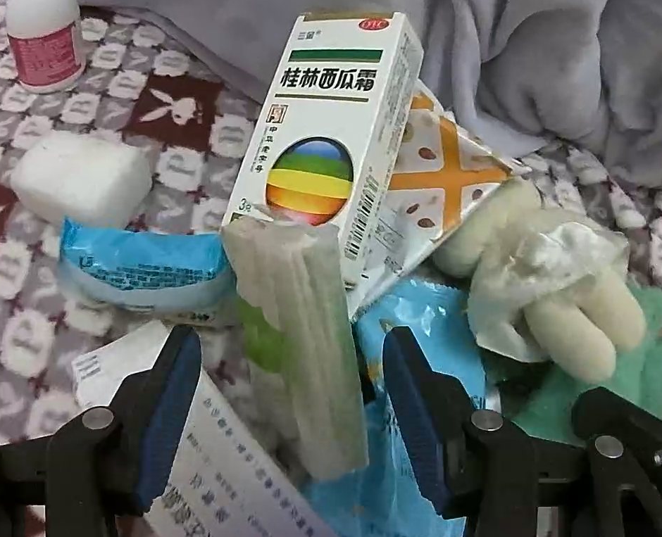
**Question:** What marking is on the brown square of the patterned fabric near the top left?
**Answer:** It has a pale rabbit-like shape on it.

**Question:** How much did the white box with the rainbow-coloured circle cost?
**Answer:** I can't tell what the box cost from the photo.

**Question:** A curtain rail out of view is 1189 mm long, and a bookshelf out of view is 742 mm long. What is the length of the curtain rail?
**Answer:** 1189 mm

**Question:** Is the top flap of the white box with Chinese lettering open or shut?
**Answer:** It's shut.

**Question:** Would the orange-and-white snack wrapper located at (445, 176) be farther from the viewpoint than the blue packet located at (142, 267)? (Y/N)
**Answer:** Y

